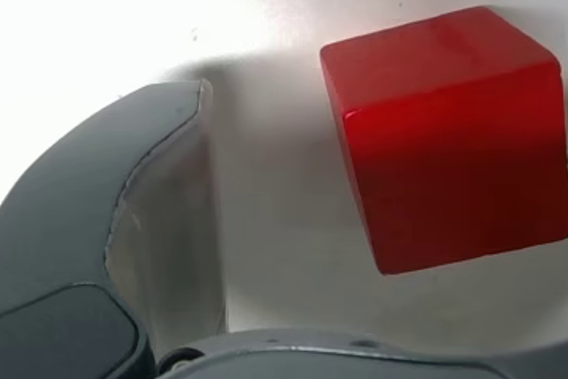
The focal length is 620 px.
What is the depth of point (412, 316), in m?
0.185
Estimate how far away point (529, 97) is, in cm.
11.1
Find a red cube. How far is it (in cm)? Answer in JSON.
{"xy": [450, 100], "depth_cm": 11.2}
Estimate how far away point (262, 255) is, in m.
0.178
